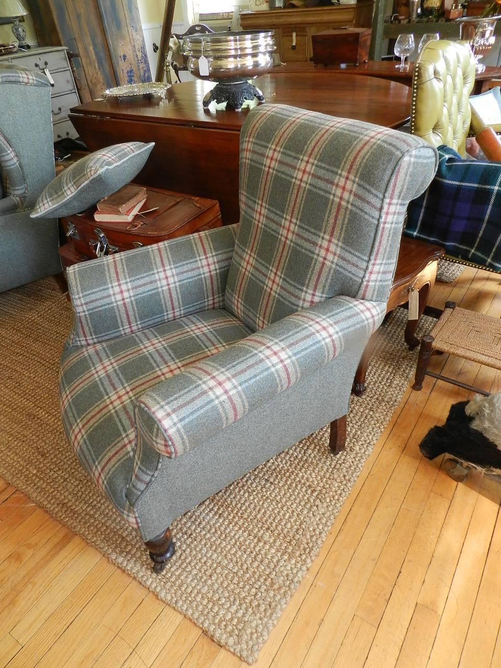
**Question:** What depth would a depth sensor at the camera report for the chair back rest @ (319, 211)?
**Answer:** 1.42 m

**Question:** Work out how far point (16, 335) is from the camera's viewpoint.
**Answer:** 2.37 m

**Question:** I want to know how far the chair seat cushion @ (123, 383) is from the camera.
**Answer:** 1.47 m

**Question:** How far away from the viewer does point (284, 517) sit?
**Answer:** 1.63 m

